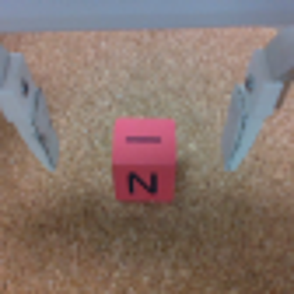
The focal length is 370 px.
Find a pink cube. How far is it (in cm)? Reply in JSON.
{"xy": [148, 159], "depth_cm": 18.1}
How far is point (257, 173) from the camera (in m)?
0.22
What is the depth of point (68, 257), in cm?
19.0
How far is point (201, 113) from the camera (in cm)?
25.2
